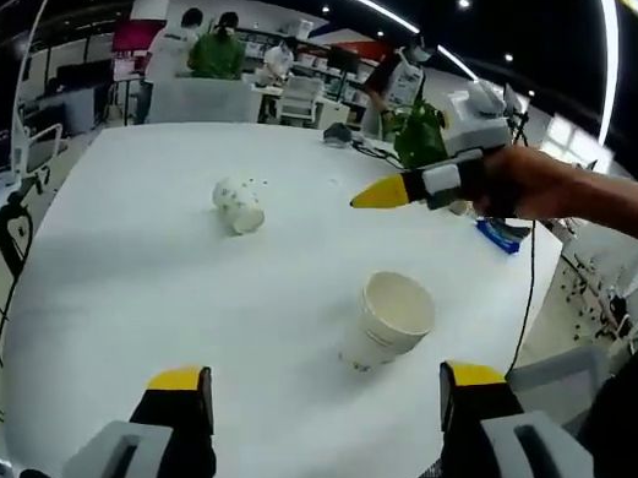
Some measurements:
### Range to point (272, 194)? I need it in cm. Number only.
55.4

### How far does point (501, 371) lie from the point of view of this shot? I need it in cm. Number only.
30.0

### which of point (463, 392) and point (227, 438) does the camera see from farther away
point (227, 438)

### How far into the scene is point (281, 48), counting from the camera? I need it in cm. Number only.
302.5

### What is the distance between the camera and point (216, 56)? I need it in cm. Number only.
165.0

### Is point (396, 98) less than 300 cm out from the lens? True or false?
True.

